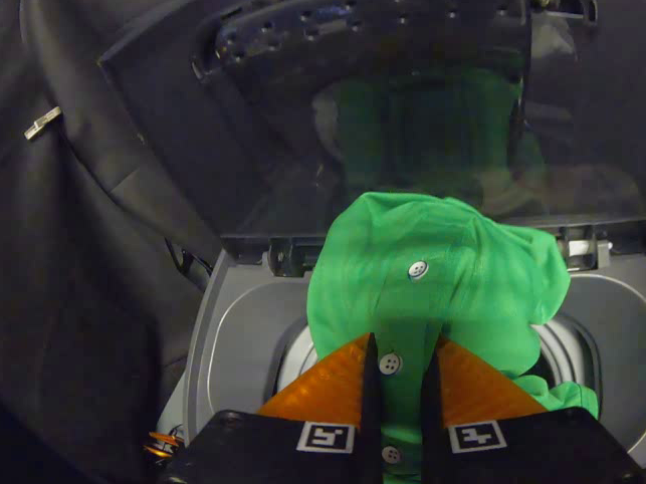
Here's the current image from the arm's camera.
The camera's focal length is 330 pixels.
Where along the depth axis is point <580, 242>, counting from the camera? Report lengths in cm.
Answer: 16
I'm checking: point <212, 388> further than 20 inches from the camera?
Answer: No.
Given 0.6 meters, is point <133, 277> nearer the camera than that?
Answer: No.
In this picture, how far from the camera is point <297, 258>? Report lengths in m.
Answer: 0.29
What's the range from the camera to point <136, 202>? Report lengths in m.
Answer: 0.77
